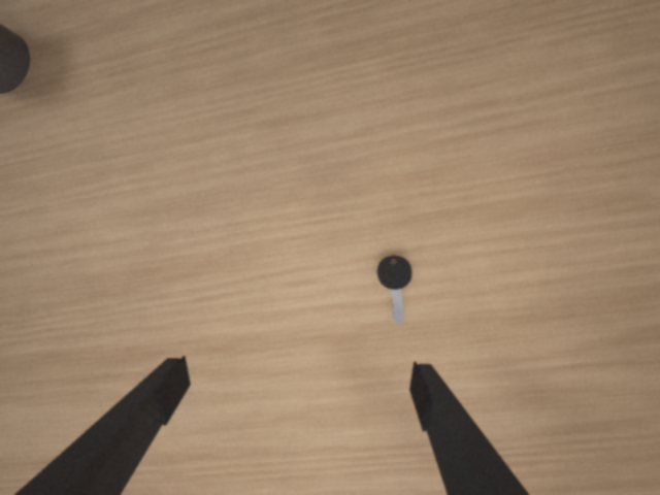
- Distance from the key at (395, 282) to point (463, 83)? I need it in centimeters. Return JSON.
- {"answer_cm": 12.5}
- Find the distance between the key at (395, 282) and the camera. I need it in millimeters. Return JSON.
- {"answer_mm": 162}
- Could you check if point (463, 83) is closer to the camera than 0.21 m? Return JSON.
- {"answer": true}
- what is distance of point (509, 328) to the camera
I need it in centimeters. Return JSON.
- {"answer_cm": 15.6}
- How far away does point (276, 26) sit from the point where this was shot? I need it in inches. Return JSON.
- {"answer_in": 7.0}
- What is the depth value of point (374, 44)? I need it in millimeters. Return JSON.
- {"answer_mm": 171}
